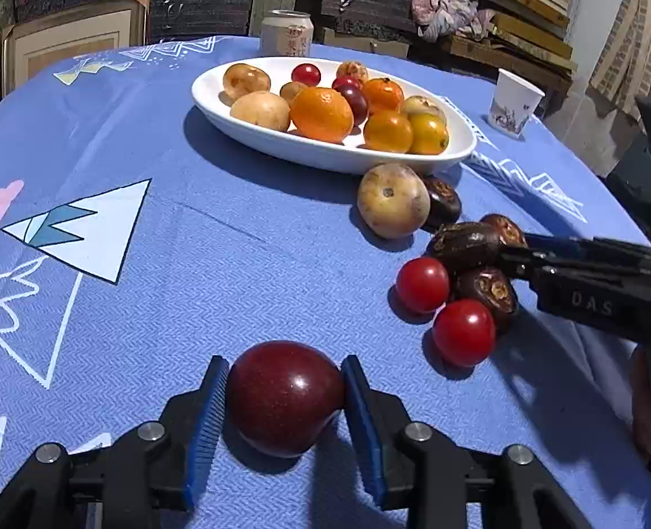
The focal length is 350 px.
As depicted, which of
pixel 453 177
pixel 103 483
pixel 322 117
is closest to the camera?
pixel 103 483

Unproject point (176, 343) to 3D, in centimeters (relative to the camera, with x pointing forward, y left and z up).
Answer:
(13.6, 6.3, -3.4)

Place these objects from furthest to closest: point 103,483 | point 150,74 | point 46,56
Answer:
1. point 46,56
2. point 150,74
3. point 103,483

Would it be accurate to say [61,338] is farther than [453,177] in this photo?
No

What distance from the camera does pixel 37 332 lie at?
0.12m

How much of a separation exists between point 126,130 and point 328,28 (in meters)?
1.20

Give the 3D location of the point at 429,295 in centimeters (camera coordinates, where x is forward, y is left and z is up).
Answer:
(16.1, -5.0, -1.4)

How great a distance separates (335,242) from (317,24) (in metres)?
1.37

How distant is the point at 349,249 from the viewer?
7.66 inches

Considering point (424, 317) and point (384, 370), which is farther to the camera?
point (424, 317)

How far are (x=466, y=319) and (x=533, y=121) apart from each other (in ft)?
1.90

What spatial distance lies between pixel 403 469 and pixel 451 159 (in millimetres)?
211

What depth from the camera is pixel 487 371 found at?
157mm

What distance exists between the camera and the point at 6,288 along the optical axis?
13.0 cm

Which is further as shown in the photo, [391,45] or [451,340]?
[391,45]

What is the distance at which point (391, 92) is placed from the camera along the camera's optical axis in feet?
1.00

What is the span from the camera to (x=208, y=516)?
92 millimetres

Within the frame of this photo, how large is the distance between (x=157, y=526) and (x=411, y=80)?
588 mm

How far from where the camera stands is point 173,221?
0.19 meters

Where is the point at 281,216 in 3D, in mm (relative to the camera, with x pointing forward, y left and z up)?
(204, 26, 29)

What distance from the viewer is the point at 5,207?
0.17m

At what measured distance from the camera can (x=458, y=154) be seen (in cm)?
23.3

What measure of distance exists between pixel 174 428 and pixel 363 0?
1.46 meters
